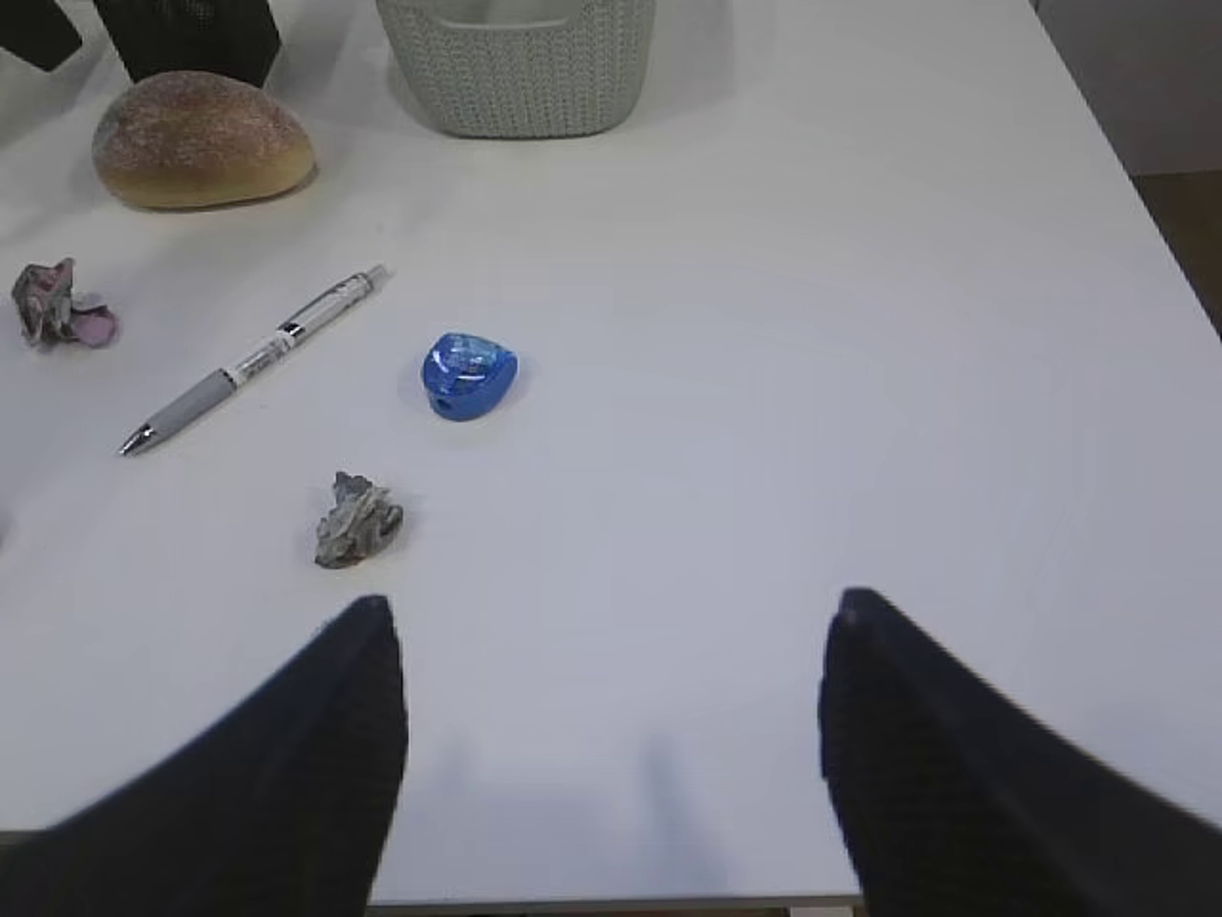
width of the blue pencil sharpener?
(A) 0.7 cm
(B) 1.2 cm
(C) 3.7 cm
(D) 2.1 cm
(C)
Please tell me the depth of the blue pencil sharpener as seen from the camera.
(A) 41.2 cm
(B) 84.6 cm
(A)
